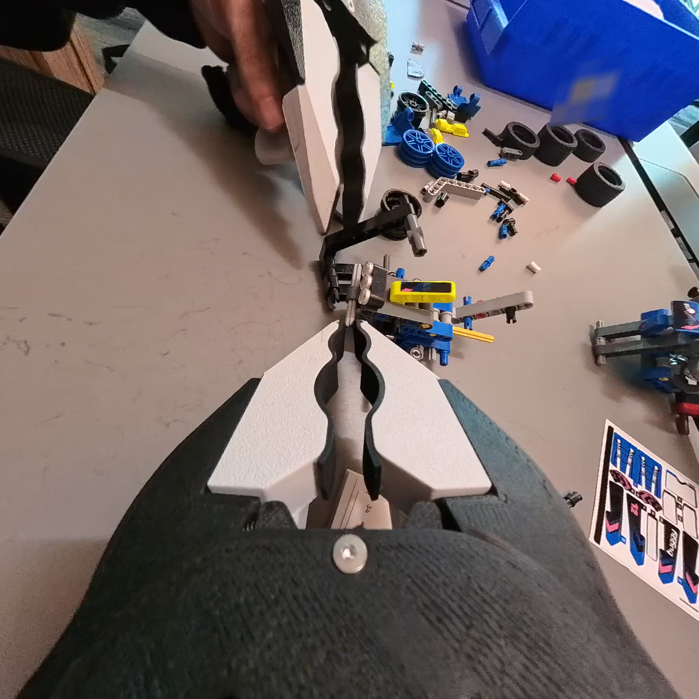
distance from camera to the brick assembly seen at [412, 314]? 155 millimeters
Give me the direct distance from the yellow beam seen at [421, 292] to the brick assembly seen at [412, 314]. 14 millimeters
Do you think pixel [240, 499] or the grey table seen at [151, 302] is closer to the camera? Pixel [240, 499]
Depth to pixel [506, 603], please. 44 millimeters
Is it pixel [381, 254] or the yellow beam seen at [421, 292] that's farther from the camera? Pixel [381, 254]
Which is the more faraway one, pixel [350, 42] or pixel [648, 230]? Pixel [648, 230]
Give the depth of pixel [218, 319] relative to the camera. 162 millimeters
